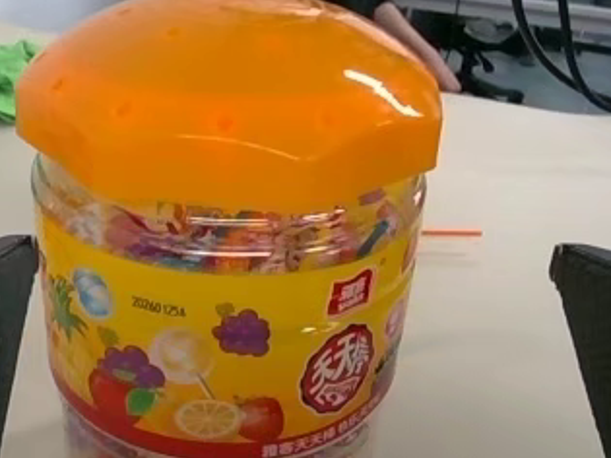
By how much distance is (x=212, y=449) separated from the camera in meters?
0.251

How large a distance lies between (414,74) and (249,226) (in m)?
0.068

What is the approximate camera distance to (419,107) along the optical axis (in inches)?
8.92

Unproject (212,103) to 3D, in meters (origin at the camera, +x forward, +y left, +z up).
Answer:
(0.205, 0.025, 0.034)

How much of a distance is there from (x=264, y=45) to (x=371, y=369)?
0.380 feet

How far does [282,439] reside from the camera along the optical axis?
0.254m

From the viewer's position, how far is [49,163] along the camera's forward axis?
0.235 meters

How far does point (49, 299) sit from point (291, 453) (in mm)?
96

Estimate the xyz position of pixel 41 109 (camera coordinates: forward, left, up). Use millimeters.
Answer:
(227, 80, 36)

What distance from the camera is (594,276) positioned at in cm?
9.5

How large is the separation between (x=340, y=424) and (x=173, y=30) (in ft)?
0.461

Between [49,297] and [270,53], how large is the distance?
112 mm

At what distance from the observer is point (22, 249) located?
9.5 centimetres

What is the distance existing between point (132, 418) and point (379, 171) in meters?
0.113

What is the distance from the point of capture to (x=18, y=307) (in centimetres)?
9.1

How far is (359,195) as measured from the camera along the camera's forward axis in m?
0.221

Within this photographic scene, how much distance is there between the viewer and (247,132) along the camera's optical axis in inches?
7.96

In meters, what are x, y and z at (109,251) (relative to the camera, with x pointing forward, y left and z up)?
(0.222, 0.058, -0.007)
